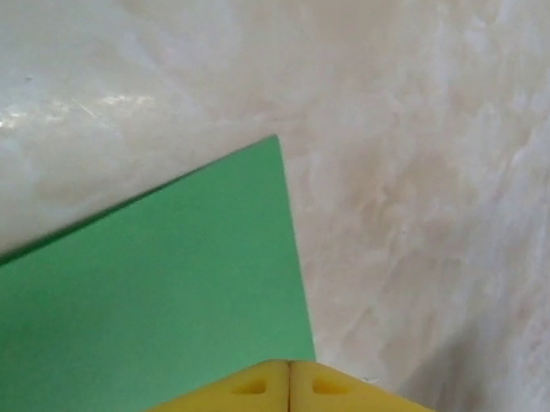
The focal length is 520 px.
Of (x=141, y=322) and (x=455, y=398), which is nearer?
(x=141, y=322)

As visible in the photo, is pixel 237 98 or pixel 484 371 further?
pixel 484 371

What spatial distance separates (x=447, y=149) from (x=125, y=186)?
145mm

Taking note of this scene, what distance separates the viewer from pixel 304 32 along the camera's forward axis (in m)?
0.14

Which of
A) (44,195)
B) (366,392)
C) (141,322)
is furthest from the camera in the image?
(141,322)

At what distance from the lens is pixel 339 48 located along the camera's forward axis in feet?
0.51

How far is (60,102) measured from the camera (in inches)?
3.91

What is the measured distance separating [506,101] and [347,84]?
0.13 m

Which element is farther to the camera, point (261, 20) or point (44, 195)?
point (261, 20)

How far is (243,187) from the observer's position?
13.6cm

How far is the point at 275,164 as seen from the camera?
143mm

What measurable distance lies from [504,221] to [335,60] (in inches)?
6.46

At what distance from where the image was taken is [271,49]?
0.442 feet

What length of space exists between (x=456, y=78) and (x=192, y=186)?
5.28 inches

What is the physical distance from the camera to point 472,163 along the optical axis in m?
0.23

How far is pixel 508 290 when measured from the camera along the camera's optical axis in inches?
11.52

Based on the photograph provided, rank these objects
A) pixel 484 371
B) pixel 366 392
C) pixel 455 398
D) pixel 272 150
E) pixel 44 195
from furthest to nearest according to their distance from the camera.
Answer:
pixel 484 371, pixel 455 398, pixel 272 150, pixel 44 195, pixel 366 392

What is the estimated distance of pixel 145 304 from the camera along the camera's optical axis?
12.1 centimetres

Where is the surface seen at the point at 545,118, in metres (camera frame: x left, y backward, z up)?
(-0.154, -0.292, 0.050)

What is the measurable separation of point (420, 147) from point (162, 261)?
0.382ft

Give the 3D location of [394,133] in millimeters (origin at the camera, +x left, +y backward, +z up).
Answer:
(-42, -183, 26)

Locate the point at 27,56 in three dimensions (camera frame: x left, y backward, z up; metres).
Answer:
(0.045, -0.094, 0.027)

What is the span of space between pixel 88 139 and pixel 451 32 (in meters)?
0.15
